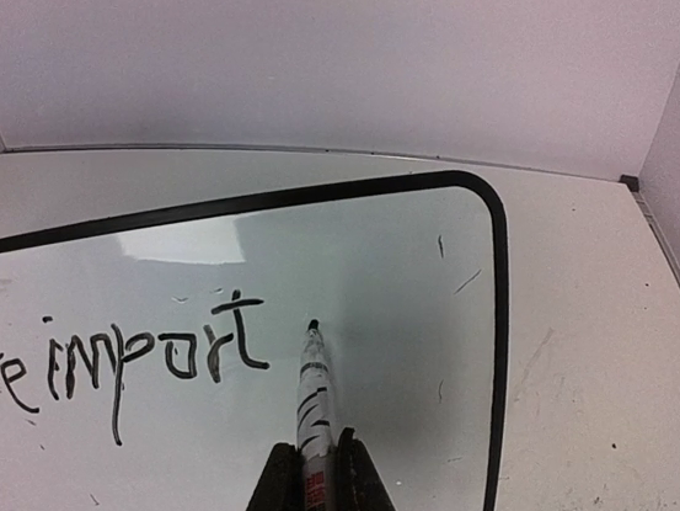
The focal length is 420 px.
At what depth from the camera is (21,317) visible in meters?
0.14

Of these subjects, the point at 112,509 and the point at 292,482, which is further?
the point at 112,509

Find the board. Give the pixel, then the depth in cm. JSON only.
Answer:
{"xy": [397, 272], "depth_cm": 14.9}

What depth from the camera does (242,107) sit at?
0.57 metres

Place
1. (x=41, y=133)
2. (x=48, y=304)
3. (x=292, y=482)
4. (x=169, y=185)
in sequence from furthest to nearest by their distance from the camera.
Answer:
(x=41, y=133) → (x=169, y=185) → (x=48, y=304) → (x=292, y=482)

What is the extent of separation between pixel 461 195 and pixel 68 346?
16.1 centimetres

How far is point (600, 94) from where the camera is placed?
0.46m

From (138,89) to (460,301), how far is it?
60.9cm

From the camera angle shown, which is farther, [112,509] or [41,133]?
[41,133]

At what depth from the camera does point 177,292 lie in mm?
142

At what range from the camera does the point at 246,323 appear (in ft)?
0.48

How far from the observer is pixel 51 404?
0.14 meters

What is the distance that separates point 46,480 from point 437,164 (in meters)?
0.51

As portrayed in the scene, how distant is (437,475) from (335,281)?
0.10 meters

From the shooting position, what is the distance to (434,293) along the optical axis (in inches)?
5.98

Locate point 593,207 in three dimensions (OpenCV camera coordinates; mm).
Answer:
(313, -58, 459)

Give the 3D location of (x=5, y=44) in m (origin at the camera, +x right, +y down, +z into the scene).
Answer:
(-0.587, -0.374, 0.521)

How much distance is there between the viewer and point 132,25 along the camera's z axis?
1.613ft
